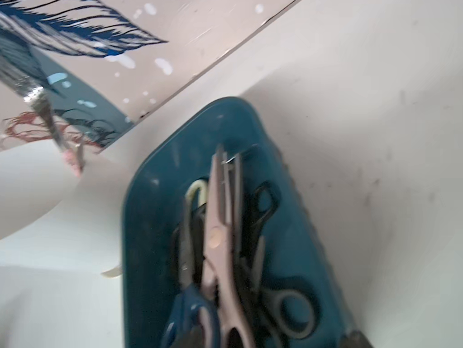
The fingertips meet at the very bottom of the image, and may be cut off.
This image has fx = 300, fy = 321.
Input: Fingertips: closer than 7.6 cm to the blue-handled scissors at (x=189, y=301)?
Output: Nope.
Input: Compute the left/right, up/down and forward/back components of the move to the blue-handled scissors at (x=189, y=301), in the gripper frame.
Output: Left 6.0 cm, down 9.8 cm, forward 10.3 cm.
